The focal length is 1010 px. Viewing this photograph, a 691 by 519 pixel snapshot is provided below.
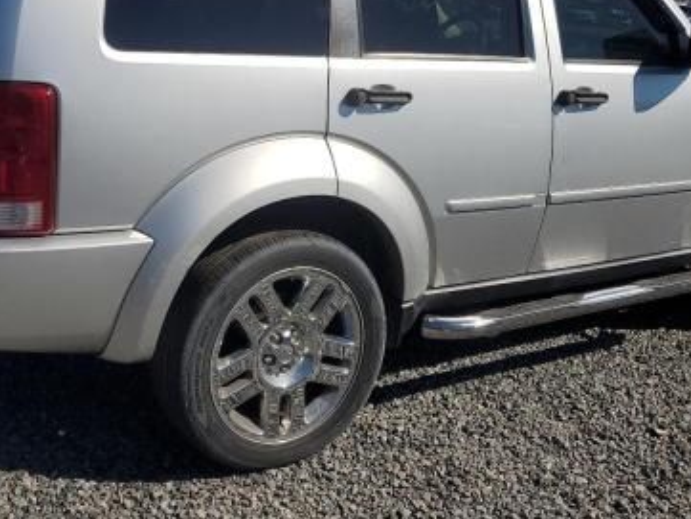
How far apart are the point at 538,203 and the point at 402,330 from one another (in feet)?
2.48

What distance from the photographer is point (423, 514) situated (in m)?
3.30

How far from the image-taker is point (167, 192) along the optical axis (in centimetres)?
310

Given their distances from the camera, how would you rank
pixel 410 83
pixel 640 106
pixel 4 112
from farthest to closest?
1. pixel 640 106
2. pixel 410 83
3. pixel 4 112

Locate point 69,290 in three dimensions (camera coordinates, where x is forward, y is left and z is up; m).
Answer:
(3.01, 0.82, -0.09)

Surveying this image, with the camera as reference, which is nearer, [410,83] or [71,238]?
[71,238]

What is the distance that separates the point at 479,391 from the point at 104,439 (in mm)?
1564

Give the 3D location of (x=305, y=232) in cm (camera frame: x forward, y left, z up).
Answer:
(342, 14, 9)

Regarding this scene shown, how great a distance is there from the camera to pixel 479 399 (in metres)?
4.21

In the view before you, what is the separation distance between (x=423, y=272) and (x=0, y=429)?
165 centimetres

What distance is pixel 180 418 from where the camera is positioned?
3.29 meters

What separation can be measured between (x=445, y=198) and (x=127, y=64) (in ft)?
4.30

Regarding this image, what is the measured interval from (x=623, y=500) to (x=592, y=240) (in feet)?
4.03

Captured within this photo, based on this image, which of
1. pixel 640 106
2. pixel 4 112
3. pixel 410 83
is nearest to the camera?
pixel 4 112

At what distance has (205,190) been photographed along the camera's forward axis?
3.12m

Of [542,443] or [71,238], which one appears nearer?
[71,238]

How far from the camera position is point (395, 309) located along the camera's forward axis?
378 cm

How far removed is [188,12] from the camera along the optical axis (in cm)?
313

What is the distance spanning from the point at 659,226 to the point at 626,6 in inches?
38.8

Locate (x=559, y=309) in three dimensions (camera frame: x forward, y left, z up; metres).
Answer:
(4.12, -0.87, -0.20)

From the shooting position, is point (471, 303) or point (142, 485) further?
point (471, 303)

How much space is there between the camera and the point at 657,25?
444 centimetres

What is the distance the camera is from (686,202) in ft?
15.1
